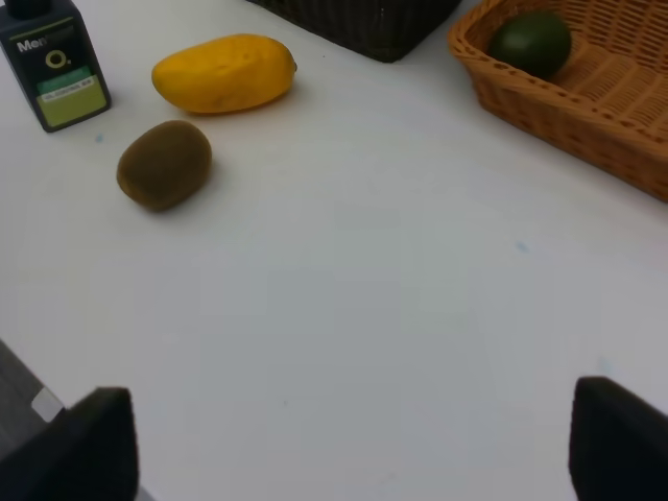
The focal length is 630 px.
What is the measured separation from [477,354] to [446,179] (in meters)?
0.159

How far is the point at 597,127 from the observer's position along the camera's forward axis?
0.457 meters

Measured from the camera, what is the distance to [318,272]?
0.444 meters

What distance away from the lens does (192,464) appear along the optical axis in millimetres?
359

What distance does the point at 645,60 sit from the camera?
58.2 centimetres

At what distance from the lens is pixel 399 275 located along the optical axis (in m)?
0.443

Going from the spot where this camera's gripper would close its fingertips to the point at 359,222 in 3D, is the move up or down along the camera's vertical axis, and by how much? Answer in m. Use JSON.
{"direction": "up", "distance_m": 0.055}

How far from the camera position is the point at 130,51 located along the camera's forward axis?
1.987ft

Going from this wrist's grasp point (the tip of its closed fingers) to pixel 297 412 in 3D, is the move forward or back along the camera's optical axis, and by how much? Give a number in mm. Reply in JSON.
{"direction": "forward", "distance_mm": 259}

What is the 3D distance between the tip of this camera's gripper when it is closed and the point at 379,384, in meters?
0.277

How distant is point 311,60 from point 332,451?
38.2 cm

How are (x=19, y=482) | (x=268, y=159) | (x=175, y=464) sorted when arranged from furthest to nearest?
(x=268, y=159) → (x=175, y=464) → (x=19, y=482)

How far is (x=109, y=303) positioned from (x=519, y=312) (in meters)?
0.277

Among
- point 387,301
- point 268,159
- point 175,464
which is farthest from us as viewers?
point 268,159

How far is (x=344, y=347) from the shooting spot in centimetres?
40.7

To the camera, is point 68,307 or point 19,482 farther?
point 68,307

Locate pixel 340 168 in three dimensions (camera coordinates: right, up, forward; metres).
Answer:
(0.007, 0.071, 0.511)

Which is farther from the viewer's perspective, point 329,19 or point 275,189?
point 329,19

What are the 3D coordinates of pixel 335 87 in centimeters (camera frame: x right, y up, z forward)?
(0.3, 15.4, 57.7)

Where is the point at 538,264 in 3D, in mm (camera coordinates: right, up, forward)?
(147, -7, 452)

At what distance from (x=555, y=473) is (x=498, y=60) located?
330 millimetres

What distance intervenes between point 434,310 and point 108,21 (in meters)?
0.454

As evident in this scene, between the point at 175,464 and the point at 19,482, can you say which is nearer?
the point at 19,482

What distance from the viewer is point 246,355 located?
1.322 feet

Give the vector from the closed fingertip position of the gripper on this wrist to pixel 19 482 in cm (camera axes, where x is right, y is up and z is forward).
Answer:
(-4.8, -0.1, -3.2)

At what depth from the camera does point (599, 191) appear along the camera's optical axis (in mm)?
497

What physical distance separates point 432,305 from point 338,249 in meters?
0.080
